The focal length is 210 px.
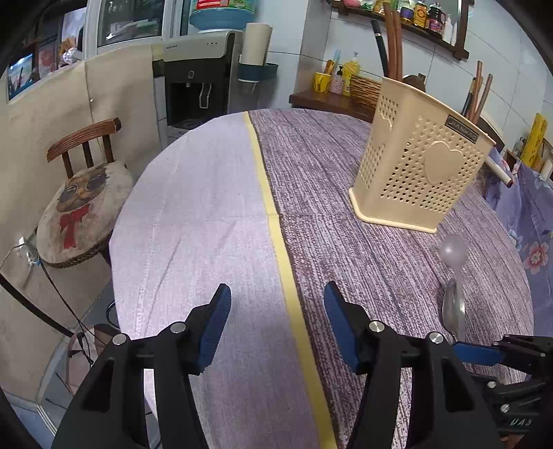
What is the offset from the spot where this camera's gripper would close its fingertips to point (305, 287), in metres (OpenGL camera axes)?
(0.022, -0.009, -0.032)

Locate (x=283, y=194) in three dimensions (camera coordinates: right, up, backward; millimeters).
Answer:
(7, 43, -239)

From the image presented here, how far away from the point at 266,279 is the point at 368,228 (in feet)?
0.427

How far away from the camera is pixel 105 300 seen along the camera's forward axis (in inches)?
27.54

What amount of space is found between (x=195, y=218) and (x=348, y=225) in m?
0.158

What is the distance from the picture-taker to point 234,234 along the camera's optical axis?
0.625ft

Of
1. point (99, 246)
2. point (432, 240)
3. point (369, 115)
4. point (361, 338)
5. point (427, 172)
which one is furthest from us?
point (369, 115)

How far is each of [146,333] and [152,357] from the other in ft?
0.246

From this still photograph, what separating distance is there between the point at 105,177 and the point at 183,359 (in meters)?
0.556

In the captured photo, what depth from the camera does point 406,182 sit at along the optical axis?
0.185 m

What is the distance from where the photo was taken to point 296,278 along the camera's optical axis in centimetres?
16.7

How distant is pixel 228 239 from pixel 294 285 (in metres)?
0.070

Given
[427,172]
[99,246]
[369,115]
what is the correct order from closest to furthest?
1. [427,172]
2. [99,246]
3. [369,115]

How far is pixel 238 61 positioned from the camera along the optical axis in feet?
1.808

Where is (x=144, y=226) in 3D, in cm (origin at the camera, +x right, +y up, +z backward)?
(-13.2, 0.6, -18.2)

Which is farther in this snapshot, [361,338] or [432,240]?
[432,240]

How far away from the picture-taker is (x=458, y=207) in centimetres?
30.3

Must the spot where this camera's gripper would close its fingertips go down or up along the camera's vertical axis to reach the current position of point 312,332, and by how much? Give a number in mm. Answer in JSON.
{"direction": "down", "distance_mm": 37}

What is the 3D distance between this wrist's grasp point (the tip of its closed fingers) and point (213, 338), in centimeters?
5.7

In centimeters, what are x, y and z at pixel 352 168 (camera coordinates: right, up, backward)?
(11.9, 10.1, -31.0)

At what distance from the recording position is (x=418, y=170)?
170 millimetres

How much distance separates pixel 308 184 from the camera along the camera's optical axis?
260 millimetres

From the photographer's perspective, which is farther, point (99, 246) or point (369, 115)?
point (369, 115)

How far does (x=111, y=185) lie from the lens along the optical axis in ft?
1.237

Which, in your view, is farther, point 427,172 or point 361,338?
point 427,172

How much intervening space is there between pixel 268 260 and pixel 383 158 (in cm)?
14.3

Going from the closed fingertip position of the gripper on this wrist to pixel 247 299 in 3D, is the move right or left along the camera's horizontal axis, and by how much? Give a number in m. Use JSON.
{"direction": "left", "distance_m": 0.021}
